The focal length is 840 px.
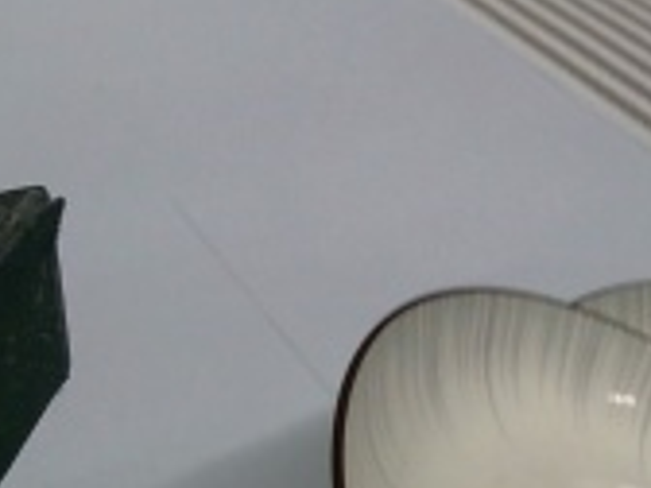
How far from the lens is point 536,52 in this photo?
0.433 metres

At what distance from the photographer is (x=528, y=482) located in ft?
0.686

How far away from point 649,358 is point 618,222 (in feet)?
0.398

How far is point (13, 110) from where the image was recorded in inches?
12.82

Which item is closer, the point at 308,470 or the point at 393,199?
the point at 308,470

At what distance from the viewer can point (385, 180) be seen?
1.094ft

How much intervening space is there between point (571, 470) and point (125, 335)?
13.2 cm

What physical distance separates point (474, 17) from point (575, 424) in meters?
0.289

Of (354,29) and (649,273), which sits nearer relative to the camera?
(649,273)

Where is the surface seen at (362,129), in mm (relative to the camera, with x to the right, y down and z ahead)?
(16, -49, 356)

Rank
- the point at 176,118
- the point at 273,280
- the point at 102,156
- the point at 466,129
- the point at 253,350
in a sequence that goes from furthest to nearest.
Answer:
the point at 466,129 → the point at 176,118 → the point at 102,156 → the point at 273,280 → the point at 253,350

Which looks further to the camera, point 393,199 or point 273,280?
point 393,199

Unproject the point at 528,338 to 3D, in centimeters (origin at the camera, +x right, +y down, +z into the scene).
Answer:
(5.2, 2.4, 21.3)

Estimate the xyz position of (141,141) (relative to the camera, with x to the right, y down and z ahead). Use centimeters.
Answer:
(-7.1, -4.0, 32.6)

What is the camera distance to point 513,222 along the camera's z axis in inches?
12.84

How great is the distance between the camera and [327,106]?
1.199 ft

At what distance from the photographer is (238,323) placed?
267 mm

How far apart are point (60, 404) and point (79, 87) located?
0.156m

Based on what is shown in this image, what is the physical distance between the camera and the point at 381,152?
34.6cm

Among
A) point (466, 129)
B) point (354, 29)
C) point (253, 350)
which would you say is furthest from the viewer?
point (354, 29)

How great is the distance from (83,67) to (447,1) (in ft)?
0.689

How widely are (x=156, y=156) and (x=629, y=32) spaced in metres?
0.298

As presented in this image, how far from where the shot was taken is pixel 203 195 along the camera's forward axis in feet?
1.014
